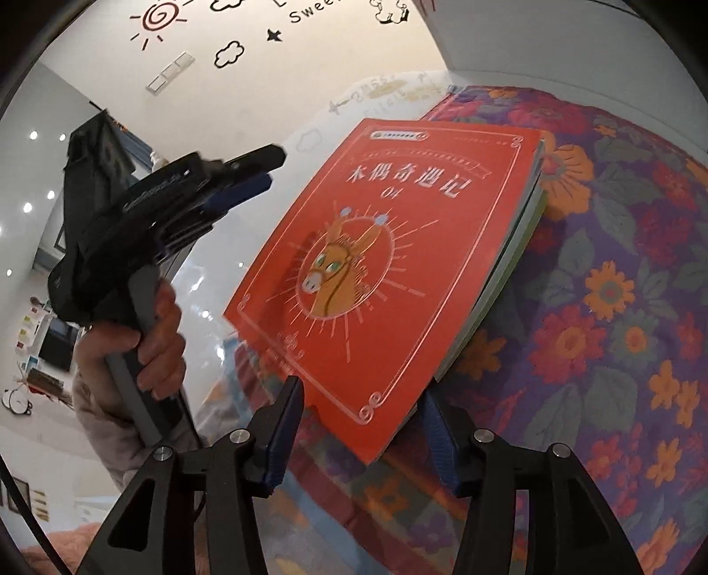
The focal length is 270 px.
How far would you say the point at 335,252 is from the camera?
0.166 m

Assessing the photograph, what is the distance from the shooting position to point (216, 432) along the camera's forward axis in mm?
237

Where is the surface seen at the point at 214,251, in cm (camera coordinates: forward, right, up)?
(42.4, -25.1, 10.7)

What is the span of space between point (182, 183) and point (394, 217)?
0.389 ft

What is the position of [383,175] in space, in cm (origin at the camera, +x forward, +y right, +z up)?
(17.2, 1.9, 9.6)

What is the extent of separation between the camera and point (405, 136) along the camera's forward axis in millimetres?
179

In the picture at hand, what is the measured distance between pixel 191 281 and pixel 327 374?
42.1 centimetres

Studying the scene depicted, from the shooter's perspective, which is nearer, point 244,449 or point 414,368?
point 244,449

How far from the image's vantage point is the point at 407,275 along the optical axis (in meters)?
0.135

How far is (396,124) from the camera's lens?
19.0cm

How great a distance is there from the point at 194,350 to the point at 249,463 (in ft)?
1.049

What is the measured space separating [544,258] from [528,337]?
2.24 inches

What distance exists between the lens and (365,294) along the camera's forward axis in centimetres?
14.3

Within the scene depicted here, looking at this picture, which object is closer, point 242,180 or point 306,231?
point 242,180

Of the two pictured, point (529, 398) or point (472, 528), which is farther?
point (529, 398)

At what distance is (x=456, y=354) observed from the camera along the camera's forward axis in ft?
0.486

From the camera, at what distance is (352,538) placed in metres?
0.137

